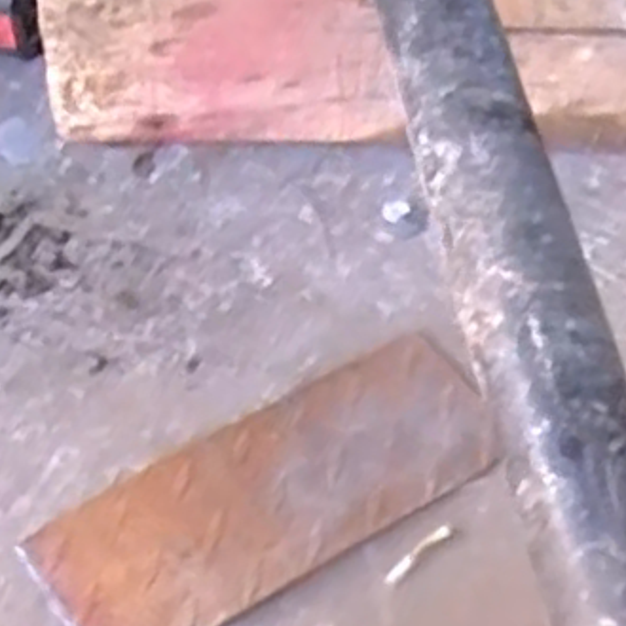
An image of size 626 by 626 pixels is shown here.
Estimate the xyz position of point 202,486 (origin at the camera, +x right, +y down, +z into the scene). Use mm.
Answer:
(-70, 109, 764)

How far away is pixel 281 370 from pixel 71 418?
145 millimetres

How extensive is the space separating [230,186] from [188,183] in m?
0.034

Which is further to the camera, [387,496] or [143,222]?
[143,222]

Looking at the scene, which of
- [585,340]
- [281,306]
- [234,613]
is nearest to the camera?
[585,340]

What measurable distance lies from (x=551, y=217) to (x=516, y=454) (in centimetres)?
13.0

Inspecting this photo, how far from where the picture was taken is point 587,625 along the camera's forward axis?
1.663ft

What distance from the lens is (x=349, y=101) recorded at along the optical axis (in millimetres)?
926

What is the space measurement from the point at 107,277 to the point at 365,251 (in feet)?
0.629

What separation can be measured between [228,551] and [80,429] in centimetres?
14.1

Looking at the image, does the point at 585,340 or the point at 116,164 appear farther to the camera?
the point at 116,164

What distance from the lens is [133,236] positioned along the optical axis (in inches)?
36.29

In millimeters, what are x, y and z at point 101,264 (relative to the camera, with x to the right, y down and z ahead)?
(-157, -36, 902)

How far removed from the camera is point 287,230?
918 mm

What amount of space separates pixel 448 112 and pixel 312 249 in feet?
0.875

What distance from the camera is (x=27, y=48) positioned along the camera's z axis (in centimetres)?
102.6

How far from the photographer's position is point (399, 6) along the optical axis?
705mm

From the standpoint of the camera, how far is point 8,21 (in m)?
1.047

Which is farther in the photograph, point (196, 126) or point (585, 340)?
point (196, 126)

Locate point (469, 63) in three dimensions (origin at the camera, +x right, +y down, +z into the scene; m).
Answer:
(0.086, -0.137, 0.667)

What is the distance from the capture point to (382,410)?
0.806 metres

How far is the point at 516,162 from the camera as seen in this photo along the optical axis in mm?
627

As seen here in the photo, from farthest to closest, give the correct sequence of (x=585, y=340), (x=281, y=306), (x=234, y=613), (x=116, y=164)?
1. (x=116, y=164)
2. (x=281, y=306)
3. (x=234, y=613)
4. (x=585, y=340)
